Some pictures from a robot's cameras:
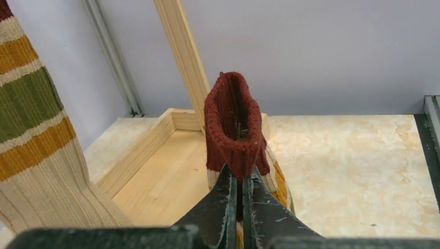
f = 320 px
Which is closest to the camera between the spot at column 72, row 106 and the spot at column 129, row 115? the spot at column 72, row 106
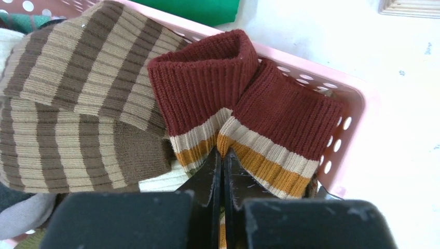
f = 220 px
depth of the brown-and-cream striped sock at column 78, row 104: 4.4 in
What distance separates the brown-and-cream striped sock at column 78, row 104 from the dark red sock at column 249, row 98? 3.5 in
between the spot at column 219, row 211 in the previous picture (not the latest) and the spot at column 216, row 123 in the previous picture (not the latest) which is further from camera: the spot at column 216, row 123 in the previous picture (not the latest)
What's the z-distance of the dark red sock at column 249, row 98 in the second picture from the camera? 4.9 in
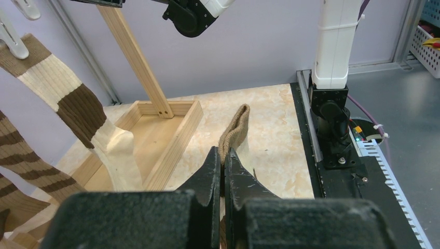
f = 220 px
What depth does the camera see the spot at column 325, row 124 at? 18.6 in
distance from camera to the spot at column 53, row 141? 26.7 in
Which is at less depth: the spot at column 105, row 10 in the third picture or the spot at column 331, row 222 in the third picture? the spot at column 331, row 222 in the third picture
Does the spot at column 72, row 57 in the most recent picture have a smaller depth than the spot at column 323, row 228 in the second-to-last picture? no
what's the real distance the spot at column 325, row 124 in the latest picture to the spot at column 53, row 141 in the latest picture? 30.1 in
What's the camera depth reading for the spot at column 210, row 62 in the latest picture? 30.9 in
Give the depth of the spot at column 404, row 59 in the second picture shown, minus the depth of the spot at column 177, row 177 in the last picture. -13.4 in
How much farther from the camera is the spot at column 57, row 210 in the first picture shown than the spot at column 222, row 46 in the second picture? 4.4 in
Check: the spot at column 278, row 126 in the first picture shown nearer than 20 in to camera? no
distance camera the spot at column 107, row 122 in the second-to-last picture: 4.8 in
